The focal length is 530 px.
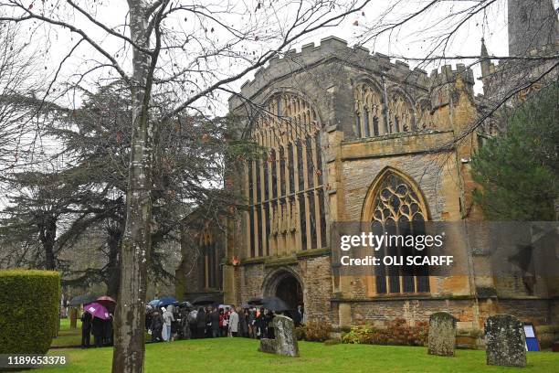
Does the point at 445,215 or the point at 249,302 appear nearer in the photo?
the point at 445,215

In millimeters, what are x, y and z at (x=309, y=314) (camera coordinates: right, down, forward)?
(1121, 4847, 19938)

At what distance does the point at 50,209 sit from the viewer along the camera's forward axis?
57.7 ft

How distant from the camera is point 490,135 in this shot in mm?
19250

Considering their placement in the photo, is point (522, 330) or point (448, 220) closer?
point (522, 330)

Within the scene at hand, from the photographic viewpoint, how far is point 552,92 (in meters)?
8.07

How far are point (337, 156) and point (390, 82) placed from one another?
7.05 meters

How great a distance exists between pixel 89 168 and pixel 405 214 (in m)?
10.5

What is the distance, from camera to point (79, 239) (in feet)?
63.0

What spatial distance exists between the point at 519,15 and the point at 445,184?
1056 centimetres

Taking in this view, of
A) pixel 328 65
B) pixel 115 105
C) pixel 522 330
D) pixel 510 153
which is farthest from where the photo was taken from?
pixel 328 65

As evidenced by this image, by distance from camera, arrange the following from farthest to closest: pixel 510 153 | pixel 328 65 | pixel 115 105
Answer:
pixel 328 65, pixel 115 105, pixel 510 153

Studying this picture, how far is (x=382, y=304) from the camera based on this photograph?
57.9ft

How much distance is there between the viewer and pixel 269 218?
2336 centimetres

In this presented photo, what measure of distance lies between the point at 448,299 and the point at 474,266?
53.3 inches

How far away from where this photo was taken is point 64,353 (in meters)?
14.6

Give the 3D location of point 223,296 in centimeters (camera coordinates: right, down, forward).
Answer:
(-268, 526, 2522)

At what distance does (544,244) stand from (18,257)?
59.0 feet

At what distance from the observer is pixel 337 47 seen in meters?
21.3

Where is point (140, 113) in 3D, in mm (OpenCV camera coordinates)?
(-1792, -934, 6793)

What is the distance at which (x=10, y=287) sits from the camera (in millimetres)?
10844

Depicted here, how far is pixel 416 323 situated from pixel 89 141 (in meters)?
11.9

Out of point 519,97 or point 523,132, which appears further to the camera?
point 523,132
